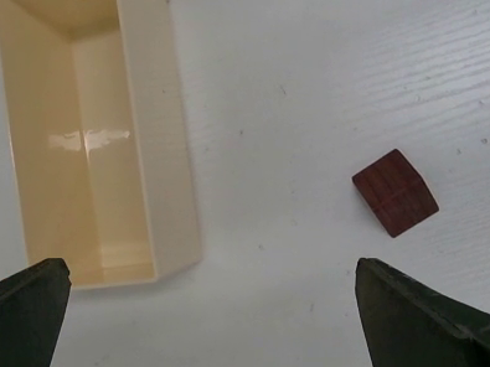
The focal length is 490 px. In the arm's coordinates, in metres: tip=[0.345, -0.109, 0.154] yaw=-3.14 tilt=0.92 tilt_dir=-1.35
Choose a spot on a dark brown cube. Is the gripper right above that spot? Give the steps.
Dark brown cube: pixel (390, 184)
Where the gripper would land: (284, 243)
Error right in the image ≈ 0.059 m
Error up in the image ≈ 0.033 m
Image right, in the arm's axes = (cos(yaw), sin(yaw)) = (cos(-3.14), sin(-3.14)) = (-1.000, -0.002)
Image up, in the arm's axes = (-sin(yaw), cos(yaw)) = (0.002, -1.000)
Move = error right × image right + error up × image up = 0.059 × (-1.000, -0.002) + 0.033 × (0.002, -1.000) = (-0.059, -0.033) m
Target = tip + move = (0.345, -0.109) + (-0.059, -0.033) = (0.286, -0.142) m
Length of the move = √((-0.059)² + (-0.033)²) = 0.068 m
Lined up (within 0.02 m)? 0.068 ≥ 0.02, so no
